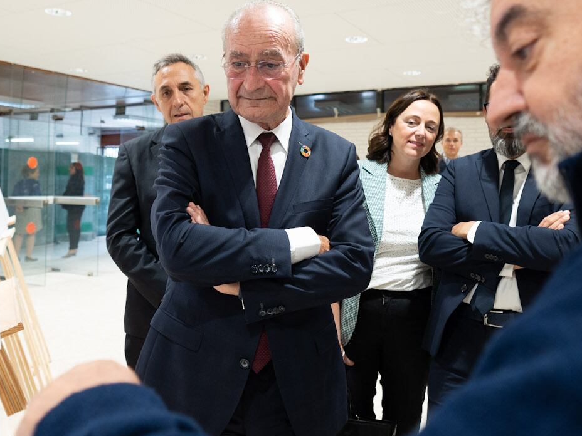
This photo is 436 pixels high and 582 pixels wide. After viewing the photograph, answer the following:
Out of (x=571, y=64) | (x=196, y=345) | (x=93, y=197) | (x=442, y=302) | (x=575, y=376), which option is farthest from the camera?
(x=93, y=197)

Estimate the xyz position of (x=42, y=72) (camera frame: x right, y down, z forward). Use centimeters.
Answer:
(-321, -191, 703)

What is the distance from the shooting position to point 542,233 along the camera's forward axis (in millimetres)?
1733

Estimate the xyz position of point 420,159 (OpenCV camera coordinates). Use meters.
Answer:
(0.55, -0.26, 2.35)

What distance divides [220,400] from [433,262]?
3.15 ft

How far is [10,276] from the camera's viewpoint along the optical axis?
2.64 meters

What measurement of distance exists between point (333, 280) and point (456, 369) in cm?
84

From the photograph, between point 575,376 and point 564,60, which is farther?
point 564,60

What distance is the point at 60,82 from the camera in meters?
7.35

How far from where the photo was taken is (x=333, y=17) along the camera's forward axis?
4905mm

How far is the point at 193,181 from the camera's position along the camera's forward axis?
4.67ft

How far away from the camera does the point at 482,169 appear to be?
80.6 inches

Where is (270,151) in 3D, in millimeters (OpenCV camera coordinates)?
(-55, -182, 1474)

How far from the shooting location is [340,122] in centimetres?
913

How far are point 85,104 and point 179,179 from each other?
7130mm

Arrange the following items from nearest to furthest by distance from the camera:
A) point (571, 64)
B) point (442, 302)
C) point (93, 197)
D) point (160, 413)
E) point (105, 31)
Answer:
1. point (160, 413)
2. point (571, 64)
3. point (442, 302)
4. point (105, 31)
5. point (93, 197)

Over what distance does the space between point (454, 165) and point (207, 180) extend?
3.61 feet

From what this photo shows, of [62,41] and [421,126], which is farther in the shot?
[62,41]

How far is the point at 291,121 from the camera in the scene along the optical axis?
1.48 metres

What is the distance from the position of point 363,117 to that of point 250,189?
308 inches

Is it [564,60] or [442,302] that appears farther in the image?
[442,302]

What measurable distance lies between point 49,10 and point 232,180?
4.18m

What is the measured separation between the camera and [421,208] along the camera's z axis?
2277 millimetres
